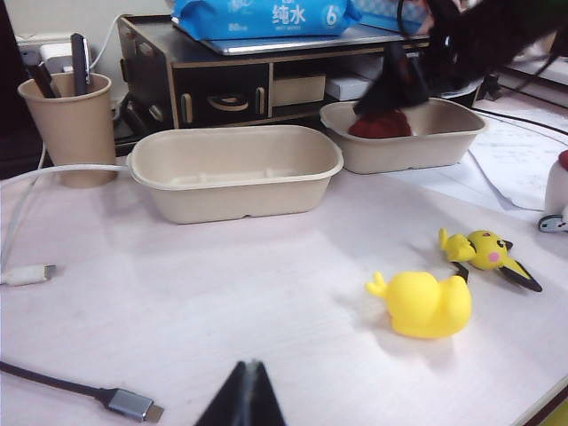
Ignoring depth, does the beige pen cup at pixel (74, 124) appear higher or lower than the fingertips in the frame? higher
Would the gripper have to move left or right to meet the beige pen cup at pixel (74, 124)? left
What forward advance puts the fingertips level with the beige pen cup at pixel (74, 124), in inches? about 10.8 in
